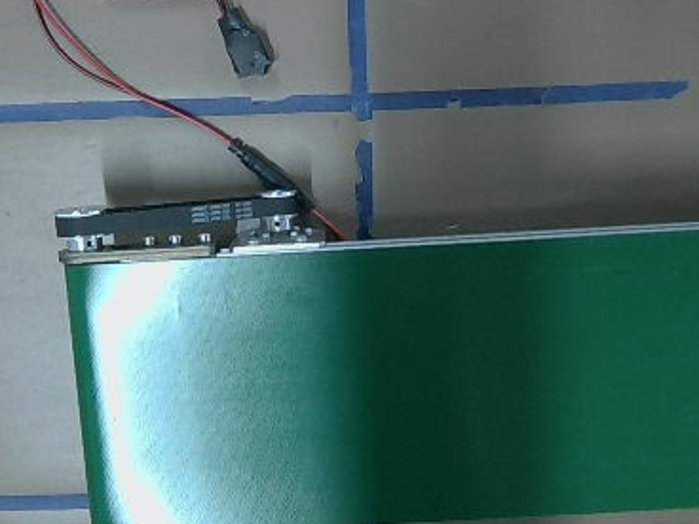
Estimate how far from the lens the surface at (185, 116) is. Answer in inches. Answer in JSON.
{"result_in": 19.6}

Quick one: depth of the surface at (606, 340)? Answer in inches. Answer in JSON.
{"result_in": 18.0}

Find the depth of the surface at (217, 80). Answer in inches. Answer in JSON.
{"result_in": 19.5}

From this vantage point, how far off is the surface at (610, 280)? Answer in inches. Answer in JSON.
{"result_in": 17.8}

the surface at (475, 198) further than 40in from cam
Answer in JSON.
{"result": false}

